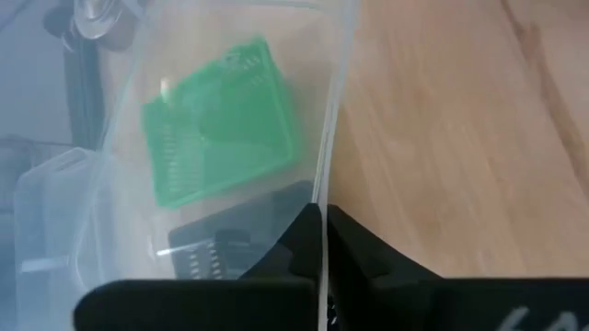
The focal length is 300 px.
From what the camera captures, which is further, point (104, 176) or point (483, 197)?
point (104, 176)

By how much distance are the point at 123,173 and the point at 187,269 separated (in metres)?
0.149

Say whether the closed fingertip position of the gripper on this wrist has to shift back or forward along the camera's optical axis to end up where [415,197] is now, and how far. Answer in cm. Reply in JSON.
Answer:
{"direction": "forward", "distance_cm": 13.0}

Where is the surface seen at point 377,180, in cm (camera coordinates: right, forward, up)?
(6.9, 25.4, -1.0)

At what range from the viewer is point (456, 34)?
0.237 metres

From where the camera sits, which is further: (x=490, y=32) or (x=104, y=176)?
(x=104, y=176)

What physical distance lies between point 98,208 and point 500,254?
15.98 inches

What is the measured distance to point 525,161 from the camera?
209mm

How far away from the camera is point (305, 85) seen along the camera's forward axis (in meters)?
0.295

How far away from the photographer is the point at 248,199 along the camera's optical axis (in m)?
0.290

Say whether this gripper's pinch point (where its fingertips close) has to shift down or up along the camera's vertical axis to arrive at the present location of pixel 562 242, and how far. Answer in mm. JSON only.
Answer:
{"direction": "down", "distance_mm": 30}

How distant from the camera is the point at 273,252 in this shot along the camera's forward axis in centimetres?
7.0

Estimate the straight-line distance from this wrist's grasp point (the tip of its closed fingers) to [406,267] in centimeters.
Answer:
4.9

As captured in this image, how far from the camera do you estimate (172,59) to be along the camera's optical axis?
0.374 m

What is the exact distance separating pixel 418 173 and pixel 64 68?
47.8 cm

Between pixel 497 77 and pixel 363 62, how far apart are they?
10.6 centimetres

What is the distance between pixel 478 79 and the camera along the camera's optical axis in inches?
8.94

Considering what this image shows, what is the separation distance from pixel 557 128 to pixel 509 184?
1.89 inches

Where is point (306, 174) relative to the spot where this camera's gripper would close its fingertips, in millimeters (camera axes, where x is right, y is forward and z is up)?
(-2, 169, 14)

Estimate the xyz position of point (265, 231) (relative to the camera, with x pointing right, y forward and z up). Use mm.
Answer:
(-30, 282, -59)

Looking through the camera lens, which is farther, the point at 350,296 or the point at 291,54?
the point at 291,54

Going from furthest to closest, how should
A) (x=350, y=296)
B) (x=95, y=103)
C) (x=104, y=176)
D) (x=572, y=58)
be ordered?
(x=95, y=103), (x=104, y=176), (x=572, y=58), (x=350, y=296)

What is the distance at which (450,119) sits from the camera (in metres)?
0.233

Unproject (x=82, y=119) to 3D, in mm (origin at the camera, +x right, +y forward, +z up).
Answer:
(-283, 389, 64)

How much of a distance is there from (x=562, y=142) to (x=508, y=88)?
0.168 feet

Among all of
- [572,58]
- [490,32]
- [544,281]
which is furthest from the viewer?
[490,32]

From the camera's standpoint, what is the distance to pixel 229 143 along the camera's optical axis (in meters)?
0.288
